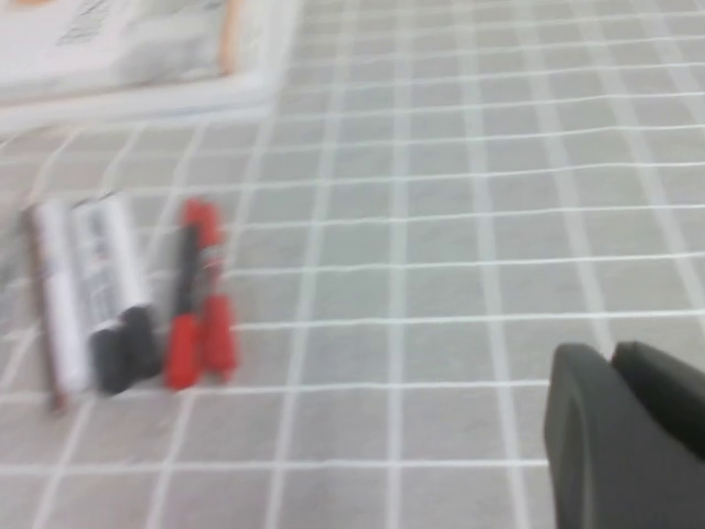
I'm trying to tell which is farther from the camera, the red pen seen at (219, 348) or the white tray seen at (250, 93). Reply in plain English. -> The more distant is the white tray.
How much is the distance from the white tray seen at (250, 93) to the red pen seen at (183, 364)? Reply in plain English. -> I'd say 23.9 centimeters.
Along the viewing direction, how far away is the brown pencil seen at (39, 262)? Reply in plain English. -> 38.8 centimeters, roughly.
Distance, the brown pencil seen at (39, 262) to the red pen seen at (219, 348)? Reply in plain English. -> Around 14.5 centimeters, point to point.
